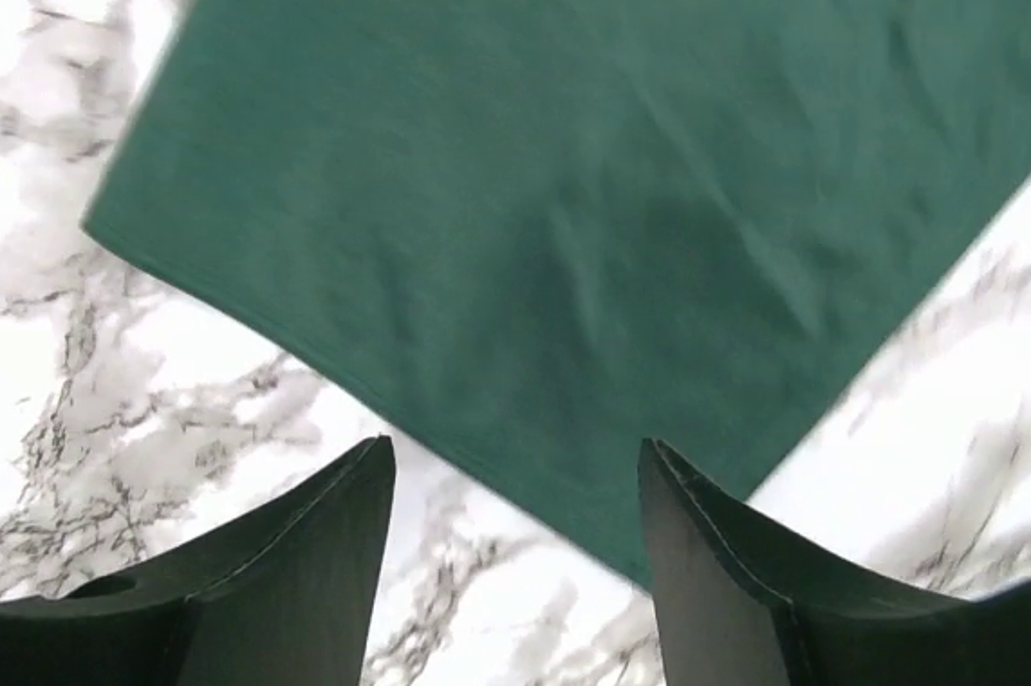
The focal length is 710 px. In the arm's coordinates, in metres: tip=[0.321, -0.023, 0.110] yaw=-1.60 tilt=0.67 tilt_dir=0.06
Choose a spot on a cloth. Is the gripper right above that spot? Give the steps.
Cloth: at (578, 192)
Where the gripper would land: (548, 368)
Gap right in the image ≈ 0.010 m
Gap up in the image ≈ 0.057 m
Image right, in the arm's axes = (cos(yaw), sin(yaw)) = (cos(-1.60), sin(-1.60)) = (-0.029, -1.000)
Image up, in the arm's axes = (-sin(yaw), cos(yaw)) = (1.000, -0.029)
Move = gap right * image right + gap up * image up = 0.010 * (-0.029, -1.000) + 0.057 * (1.000, -0.029) = (0.057, -0.012) m
Goal = tip + move = (0.321, -0.023) + (0.057, -0.012) = (0.378, -0.035) m
Distance to move = sqrt(0.057^2 + (-0.012)^2) = 0.058 m
Lined up (within 0.02 m)? 0.058 >= 0.02, so no
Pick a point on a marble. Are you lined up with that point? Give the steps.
Marble: at (132, 421)
Where the gripper would land: (548, 368)
Gap right in the image ≈ -0.152 m
Gap up in the image ≈ -0.021 m
Image right, in the arm's axes = (cos(yaw), sin(yaw)) = (cos(-1.60), sin(-1.60)) = (-0.029, -1.000)
Image up, in the arm's axes = (-sin(yaw), cos(yaw)) = (1.000, -0.029)
Move = gap right * image right + gap up * image up = -0.152 * (-0.029, -1.000) + (-0.021) * (1.000, -0.029) = (-0.017, 0.153) m
Goal = tip + move = (0.321, -0.023) + (-0.017, 0.153) = (0.304, 0.130) m
Distance to move = sqrt((-0.017)^2 + 0.153^2) = 0.154 m
Lined up (within 0.02 m)? 0.154 >= 0.02, so no
